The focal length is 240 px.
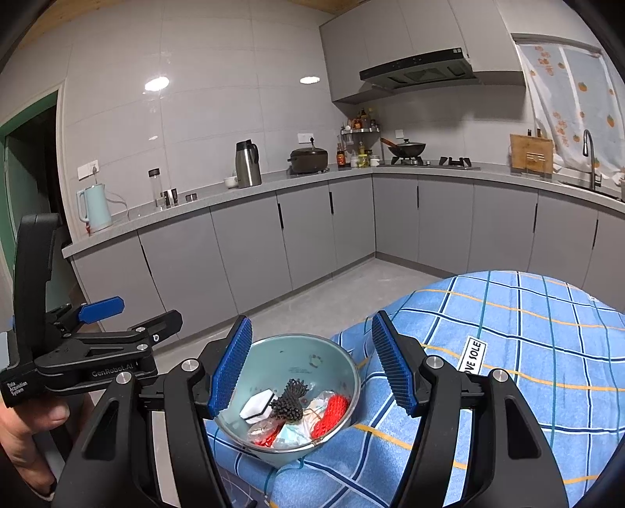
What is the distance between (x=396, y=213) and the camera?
1.715 m

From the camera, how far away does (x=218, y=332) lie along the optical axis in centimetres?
133.4

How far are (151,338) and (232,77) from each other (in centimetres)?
203.4

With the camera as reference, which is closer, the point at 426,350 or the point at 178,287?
the point at 426,350

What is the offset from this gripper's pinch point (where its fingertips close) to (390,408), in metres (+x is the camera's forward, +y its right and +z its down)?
(0.088, 0.088, 0.132)

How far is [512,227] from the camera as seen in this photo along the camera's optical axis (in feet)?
3.335

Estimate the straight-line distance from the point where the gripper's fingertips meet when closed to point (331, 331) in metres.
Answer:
1.226

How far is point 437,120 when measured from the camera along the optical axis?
5.296ft

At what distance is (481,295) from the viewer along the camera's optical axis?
0.381 meters

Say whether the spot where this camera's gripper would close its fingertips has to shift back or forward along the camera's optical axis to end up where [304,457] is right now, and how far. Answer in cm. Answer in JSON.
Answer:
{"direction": "forward", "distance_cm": 9.3}

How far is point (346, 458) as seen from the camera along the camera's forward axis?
0.639 ft

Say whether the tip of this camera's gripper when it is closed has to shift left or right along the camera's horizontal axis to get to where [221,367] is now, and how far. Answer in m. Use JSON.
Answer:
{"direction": "left", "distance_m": 0.034}

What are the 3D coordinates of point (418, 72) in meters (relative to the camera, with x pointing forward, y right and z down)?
(1.306, 0.838, -1.410)

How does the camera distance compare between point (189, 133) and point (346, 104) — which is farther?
point (346, 104)

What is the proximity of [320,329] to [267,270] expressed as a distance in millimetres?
462

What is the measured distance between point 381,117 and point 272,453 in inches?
100.61

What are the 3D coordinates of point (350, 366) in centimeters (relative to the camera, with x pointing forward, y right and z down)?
(31.8, 6.0, 15.9)

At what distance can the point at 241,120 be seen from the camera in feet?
5.283

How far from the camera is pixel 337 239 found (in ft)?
5.607

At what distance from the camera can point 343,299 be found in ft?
5.118

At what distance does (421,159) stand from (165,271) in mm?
2088

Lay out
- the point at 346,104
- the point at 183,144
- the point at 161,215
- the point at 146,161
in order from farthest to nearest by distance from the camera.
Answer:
the point at 346,104, the point at 183,144, the point at 146,161, the point at 161,215

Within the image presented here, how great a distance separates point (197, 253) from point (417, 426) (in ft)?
3.895

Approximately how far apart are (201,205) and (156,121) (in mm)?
890

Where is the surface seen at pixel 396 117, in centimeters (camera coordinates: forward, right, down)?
(191.8, 82.7, -131.8)

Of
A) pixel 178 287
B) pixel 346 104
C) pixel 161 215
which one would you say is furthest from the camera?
pixel 346 104

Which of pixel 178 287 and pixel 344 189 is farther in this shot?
pixel 344 189
